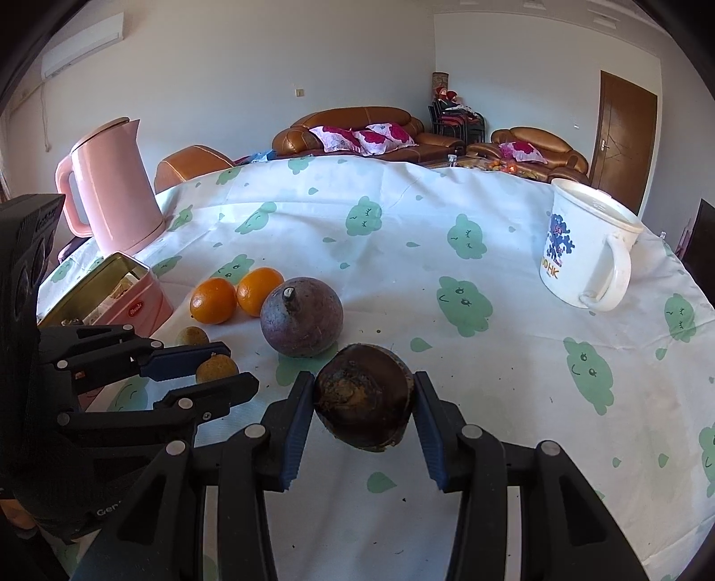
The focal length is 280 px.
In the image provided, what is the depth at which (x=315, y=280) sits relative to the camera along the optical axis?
0.540 ft

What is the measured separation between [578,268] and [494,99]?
430.3 cm

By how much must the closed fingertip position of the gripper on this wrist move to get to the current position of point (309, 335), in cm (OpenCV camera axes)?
(-3.0, -2.1, 2.3)

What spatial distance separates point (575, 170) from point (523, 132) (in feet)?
2.76

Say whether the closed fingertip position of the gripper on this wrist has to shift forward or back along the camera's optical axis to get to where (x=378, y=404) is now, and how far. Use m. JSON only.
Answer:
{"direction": "back", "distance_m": 0.030}

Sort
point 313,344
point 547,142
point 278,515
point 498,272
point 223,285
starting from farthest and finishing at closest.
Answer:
point 547,142 → point 498,272 → point 223,285 → point 313,344 → point 278,515

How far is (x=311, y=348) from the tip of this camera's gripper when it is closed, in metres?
0.04

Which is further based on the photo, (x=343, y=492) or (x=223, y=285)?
(x=223, y=285)

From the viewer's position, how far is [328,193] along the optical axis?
0.34 m

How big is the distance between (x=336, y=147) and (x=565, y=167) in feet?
8.62

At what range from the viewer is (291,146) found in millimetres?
2117

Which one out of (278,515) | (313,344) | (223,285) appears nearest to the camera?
(278,515)

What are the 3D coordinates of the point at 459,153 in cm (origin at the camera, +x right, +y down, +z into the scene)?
(120.3, -188.5, 280.4)

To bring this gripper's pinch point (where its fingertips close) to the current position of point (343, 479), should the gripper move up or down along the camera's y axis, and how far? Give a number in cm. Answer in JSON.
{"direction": "down", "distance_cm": 4.8}

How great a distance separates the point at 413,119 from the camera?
9.639ft

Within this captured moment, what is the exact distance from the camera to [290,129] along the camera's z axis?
2159 millimetres

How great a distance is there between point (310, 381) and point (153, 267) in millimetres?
310

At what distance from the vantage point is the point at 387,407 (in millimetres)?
99

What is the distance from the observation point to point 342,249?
0.872 feet

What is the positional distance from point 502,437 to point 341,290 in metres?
0.16

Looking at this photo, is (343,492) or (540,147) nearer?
(343,492)

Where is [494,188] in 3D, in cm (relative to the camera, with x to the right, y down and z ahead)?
(16.1, -14.4, 28.1)

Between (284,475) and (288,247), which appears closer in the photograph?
(284,475)

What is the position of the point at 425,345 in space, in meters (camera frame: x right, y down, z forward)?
(0.042, 0.025, 0.176)

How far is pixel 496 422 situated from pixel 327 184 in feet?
1.08

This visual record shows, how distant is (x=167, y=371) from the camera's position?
12.4cm

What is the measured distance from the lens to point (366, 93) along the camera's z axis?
2616mm
